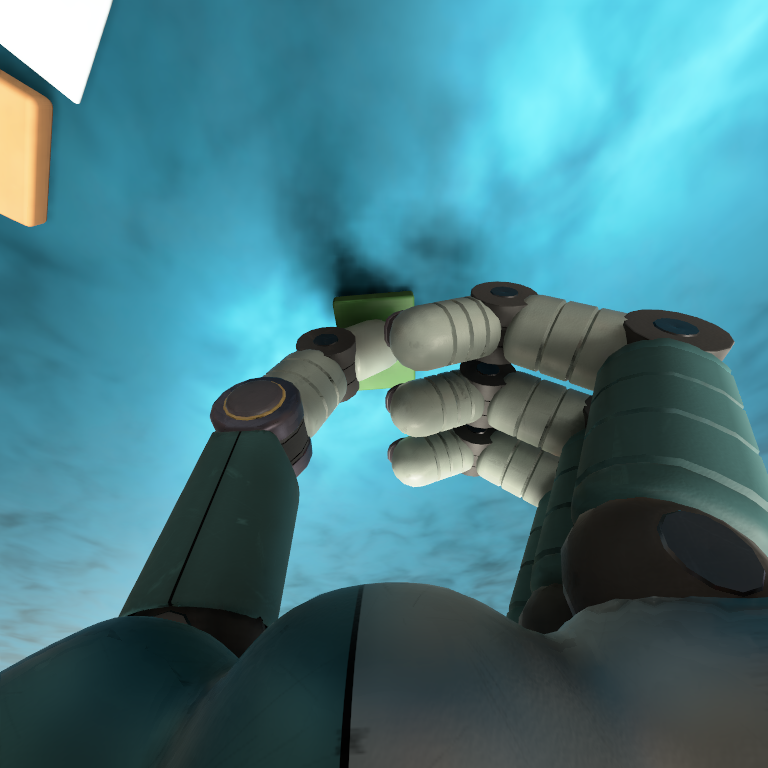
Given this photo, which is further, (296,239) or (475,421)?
(296,239)

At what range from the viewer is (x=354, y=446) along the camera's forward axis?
0.954 feet

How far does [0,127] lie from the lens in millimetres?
141

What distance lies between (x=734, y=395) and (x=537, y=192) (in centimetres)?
14.3

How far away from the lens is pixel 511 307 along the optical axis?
12.0cm

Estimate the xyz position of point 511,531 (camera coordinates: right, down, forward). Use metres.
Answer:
(0.151, 0.175, 0.391)

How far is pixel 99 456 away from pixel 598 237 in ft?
1.346

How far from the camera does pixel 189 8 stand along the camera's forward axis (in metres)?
0.131

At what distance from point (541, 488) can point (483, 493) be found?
8.04 inches

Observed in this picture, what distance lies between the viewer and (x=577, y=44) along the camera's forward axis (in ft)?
0.466

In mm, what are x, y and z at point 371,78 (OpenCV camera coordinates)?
(-6, -135, 146)

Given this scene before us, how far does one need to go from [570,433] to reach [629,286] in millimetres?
143

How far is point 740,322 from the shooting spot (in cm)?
22.9

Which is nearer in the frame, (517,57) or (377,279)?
(517,57)

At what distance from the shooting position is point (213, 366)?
234 millimetres

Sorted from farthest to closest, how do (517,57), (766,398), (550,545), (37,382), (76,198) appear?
(766,398), (37,382), (76,198), (517,57), (550,545)

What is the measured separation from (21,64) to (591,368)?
0.849 ft

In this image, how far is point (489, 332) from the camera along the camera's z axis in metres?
0.123

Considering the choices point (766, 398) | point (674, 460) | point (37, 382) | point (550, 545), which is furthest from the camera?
point (766, 398)

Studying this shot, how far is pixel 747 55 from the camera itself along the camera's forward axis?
0.480 feet

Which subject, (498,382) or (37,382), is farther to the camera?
(37,382)

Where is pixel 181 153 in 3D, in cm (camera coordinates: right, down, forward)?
(-9.8, -11.2, 16.0)

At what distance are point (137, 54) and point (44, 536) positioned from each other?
1.507ft
